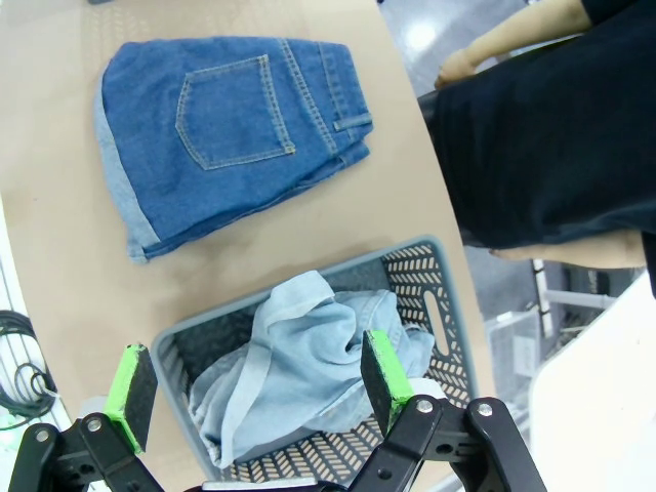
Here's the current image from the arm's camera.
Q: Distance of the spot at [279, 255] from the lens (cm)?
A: 45.1 centimeters
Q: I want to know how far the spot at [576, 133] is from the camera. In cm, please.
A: 38.5 centimeters
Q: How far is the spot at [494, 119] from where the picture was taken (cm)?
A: 50.6 centimeters
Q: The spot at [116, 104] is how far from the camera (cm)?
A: 33.3 centimeters
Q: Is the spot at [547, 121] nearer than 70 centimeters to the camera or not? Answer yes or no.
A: Yes
